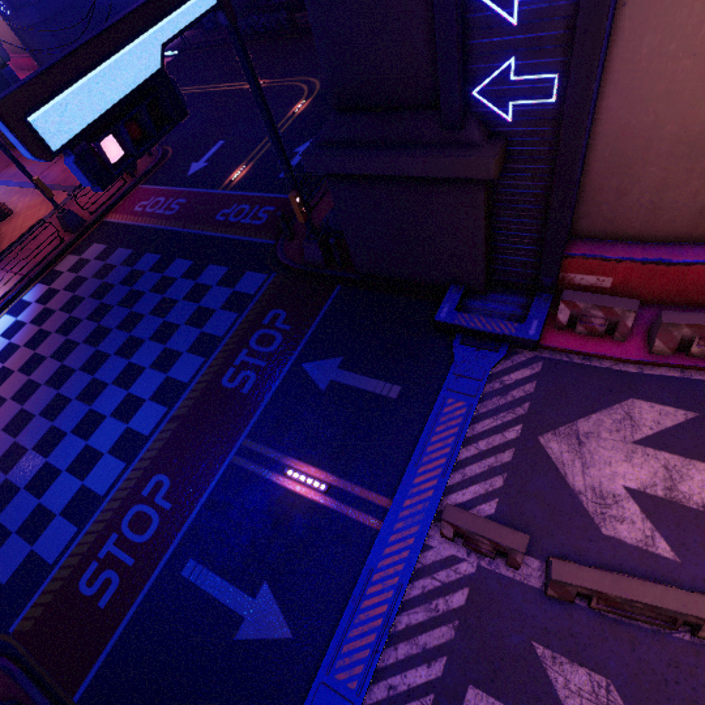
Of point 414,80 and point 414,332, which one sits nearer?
point 414,80

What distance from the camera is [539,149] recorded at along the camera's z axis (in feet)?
26.6

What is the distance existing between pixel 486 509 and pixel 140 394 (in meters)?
10.2

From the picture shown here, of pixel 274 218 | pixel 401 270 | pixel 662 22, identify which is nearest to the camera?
pixel 662 22

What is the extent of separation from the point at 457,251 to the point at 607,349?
13.3 feet

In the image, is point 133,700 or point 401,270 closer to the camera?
point 133,700

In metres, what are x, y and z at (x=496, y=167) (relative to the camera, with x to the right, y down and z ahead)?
(2.68, -3.42, 8.09)

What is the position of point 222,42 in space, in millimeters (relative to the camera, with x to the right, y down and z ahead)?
(-9513, -22410, 31626)

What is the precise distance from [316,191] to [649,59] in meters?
11.2

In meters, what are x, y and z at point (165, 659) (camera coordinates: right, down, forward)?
(-3.71, 6.08, 7.83)

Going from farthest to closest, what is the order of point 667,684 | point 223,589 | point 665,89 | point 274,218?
1. point 274,218
2. point 223,589
3. point 665,89
4. point 667,684

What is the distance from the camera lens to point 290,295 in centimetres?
1339

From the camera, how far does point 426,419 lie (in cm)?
961

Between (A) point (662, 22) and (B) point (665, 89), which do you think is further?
(B) point (665, 89)

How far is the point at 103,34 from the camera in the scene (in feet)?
22.7

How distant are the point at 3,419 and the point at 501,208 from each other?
1605cm

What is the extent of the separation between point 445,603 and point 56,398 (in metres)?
13.1

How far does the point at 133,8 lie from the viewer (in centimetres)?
725

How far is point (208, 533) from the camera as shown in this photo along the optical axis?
9213 millimetres

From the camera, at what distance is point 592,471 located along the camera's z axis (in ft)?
26.5

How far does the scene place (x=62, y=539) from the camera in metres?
10.0

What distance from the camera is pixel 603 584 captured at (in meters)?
6.30

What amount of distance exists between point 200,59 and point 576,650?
38667mm
